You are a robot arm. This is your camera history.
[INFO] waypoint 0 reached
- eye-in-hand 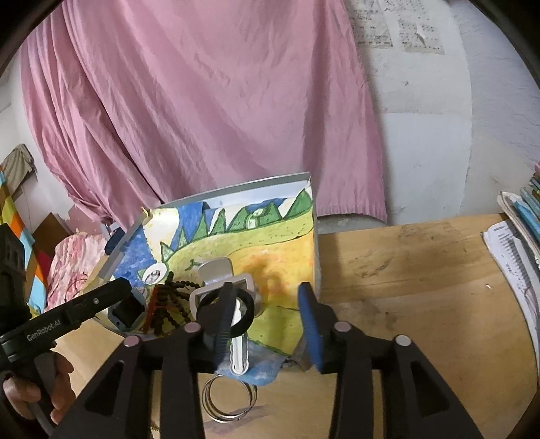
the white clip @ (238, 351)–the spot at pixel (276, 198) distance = 9 inches
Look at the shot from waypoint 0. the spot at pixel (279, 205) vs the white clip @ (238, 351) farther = the spot at pixel (279, 205)
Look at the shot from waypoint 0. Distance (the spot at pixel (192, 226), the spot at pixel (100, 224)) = 41 inches
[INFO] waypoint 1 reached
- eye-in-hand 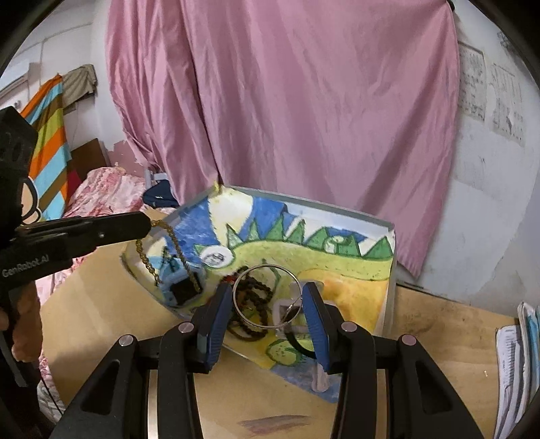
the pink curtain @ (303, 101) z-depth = 24 inches
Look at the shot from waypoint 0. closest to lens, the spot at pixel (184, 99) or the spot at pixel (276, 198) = the spot at pixel (276, 198)
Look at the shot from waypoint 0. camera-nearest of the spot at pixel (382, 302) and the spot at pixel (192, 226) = the spot at pixel (382, 302)
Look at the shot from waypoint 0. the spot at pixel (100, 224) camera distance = 37 inches
